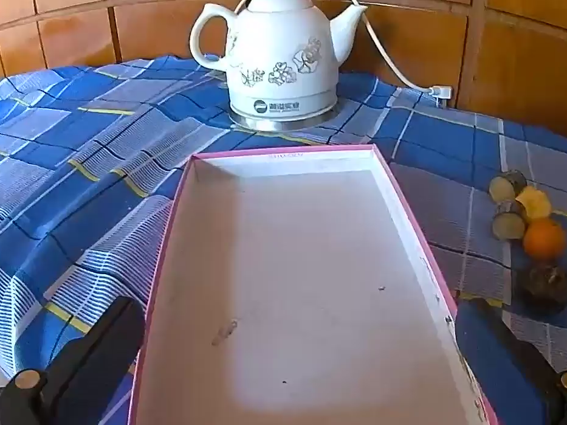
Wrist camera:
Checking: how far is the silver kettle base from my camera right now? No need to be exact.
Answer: 0.47m
